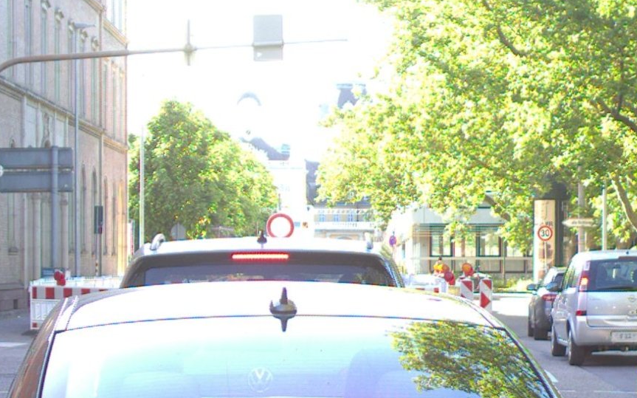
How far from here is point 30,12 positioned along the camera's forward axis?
64341 millimetres

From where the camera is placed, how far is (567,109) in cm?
7997

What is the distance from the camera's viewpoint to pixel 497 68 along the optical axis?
2831 inches

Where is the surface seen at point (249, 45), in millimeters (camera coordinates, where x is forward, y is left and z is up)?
(47992, 1316, 2883)

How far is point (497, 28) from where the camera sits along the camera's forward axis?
7609 centimetres

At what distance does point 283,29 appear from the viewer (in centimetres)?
4816

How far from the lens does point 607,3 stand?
213 ft

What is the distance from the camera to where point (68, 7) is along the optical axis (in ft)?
238

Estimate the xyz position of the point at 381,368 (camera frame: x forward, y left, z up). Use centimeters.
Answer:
(758, -19, -50)

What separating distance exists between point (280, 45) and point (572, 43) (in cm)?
2179

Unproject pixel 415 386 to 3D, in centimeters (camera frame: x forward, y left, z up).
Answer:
(755, -29, -56)

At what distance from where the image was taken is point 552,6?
234 feet

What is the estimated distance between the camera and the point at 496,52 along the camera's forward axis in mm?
73971
